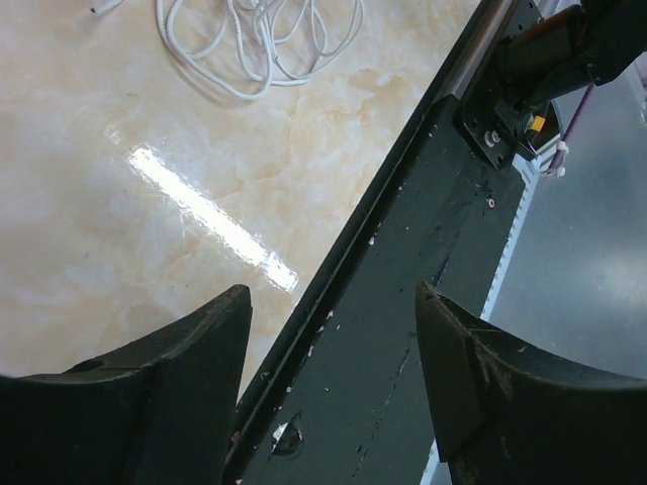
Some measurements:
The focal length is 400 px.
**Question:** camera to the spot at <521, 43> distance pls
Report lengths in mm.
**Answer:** 321 millimeters

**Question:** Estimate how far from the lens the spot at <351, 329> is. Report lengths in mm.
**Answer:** 230 millimeters

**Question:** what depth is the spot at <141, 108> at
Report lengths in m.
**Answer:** 0.176 meters

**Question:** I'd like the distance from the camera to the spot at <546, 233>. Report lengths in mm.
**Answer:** 367 millimeters

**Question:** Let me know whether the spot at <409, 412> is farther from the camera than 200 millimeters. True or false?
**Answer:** true

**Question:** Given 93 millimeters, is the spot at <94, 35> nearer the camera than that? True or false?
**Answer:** false

